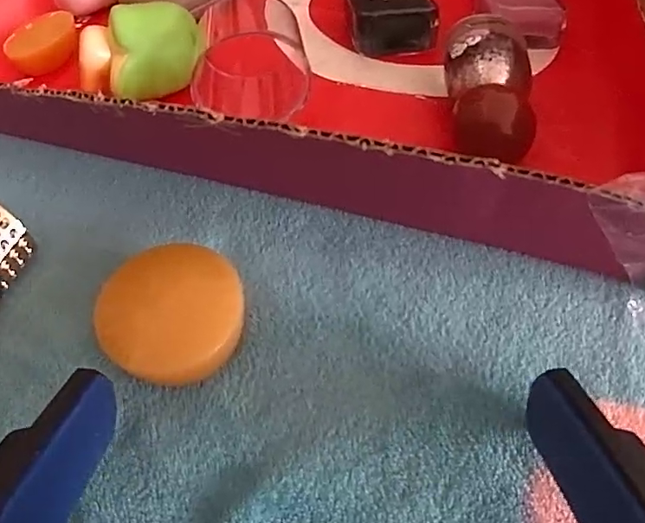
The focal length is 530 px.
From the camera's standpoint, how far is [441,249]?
0.483 ft

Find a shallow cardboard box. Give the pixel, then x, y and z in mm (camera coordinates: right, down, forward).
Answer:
[318,145], at (-1, -26, 119)

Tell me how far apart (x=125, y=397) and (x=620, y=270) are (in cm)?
13.4

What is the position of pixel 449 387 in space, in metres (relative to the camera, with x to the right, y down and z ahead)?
(0.031, 0.031, 0.123)

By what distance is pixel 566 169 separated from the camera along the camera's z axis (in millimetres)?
152

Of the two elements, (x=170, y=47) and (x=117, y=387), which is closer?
(x=117, y=387)

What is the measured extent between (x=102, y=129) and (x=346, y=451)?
0.386ft

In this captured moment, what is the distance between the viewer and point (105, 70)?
0.173 metres

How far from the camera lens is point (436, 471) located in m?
0.111

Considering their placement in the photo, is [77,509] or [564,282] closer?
[77,509]

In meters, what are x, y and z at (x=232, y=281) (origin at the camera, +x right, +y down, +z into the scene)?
(-0.022, 0.005, 0.126)

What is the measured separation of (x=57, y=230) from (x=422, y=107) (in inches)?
5.20

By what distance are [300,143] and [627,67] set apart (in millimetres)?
136

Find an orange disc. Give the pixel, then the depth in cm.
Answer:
[170,314], 12.1 cm

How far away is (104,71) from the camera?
6.85 inches

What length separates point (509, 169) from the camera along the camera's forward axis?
0.345 feet

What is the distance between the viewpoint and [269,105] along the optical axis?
175mm

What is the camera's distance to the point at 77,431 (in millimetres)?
92

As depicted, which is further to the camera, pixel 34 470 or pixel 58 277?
pixel 58 277
